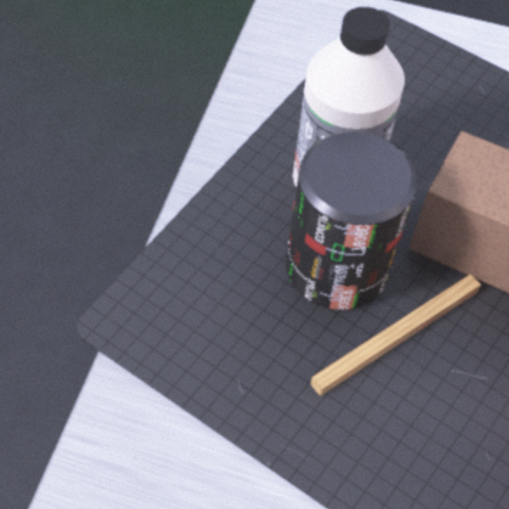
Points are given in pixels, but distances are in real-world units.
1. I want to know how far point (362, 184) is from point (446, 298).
0.12 meters
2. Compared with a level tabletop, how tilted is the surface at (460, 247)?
90 deg
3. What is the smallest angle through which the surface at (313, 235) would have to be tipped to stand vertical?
0 deg
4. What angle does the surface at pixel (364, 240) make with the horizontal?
90 deg
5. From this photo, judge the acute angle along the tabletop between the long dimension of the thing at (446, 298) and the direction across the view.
37 deg
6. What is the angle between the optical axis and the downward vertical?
34 deg
